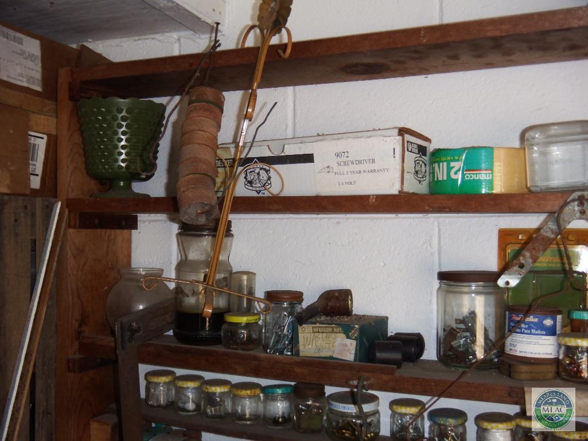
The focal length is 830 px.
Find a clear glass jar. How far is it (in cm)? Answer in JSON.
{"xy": [194, 293], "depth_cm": 123.9}
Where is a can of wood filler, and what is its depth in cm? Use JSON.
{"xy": [533, 334], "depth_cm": 106.6}
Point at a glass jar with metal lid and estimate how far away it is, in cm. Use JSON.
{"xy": [470, 318], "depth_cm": 114.5}
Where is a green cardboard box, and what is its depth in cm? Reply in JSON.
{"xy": [339, 336], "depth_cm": 113.6}
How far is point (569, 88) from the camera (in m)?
1.153
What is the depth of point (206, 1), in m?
1.297
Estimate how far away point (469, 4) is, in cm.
120.6
